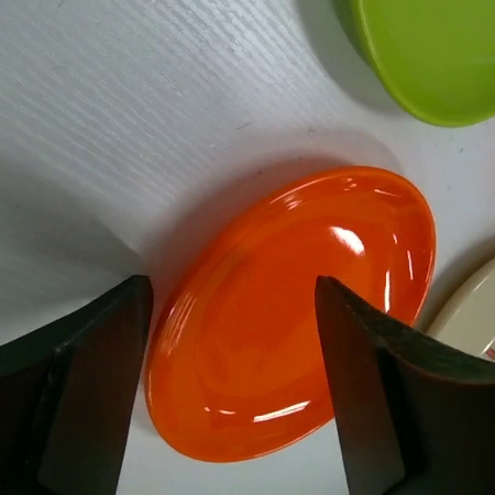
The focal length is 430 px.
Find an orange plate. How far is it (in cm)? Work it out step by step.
Pixel: (237, 389)
Opposite edges: (172, 446), (401, 177)
Apparent span = sqrt((401 - 172)**2 + (446 - 177)**2) = 353 px
Actual span ~ 14.6 cm
Distance = focal length * actual span / apparent span = 430 * 14.6 / 353 = 17.8 cm
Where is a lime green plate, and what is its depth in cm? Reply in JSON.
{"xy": [459, 39], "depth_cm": 16.9}
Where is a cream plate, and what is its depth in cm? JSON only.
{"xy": [488, 319], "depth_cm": 32.4}
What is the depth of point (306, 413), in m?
0.224
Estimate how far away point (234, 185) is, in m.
0.152
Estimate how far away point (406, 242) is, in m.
0.203
